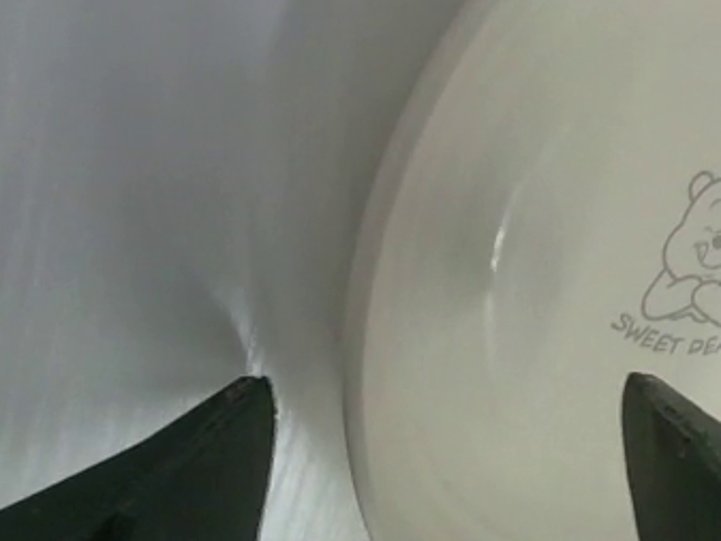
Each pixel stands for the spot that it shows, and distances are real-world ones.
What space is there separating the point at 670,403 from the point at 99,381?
9.4 centimetres

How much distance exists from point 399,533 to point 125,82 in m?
0.106

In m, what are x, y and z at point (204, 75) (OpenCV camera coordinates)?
(-0.024, -0.031, 0.135)

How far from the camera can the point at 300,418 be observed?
162mm

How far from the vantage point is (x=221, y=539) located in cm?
11.7

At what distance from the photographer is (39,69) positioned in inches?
4.96

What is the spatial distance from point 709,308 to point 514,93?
0.263 feet

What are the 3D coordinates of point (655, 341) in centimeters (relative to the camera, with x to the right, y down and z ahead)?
(7.0, 1.7, 19.2)

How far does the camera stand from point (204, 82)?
13.5cm

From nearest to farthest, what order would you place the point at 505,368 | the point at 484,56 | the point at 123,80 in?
the point at 123,80, the point at 484,56, the point at 505,368

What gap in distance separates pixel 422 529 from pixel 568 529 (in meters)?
0.042

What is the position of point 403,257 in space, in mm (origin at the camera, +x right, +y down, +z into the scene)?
(8, -2, 159)

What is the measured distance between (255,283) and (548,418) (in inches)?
3.08

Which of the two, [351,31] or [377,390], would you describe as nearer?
[351,31]

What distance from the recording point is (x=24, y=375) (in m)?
0.140

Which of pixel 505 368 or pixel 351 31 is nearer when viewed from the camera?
pixel 351 31

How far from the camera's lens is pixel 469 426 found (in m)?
0.179

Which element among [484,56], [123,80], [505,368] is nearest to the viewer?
[123,80]

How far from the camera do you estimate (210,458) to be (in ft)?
0.368

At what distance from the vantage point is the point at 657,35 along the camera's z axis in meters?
0.163

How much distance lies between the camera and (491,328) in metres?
0.172

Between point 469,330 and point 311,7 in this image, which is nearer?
point 311,7

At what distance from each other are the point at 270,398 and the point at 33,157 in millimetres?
55
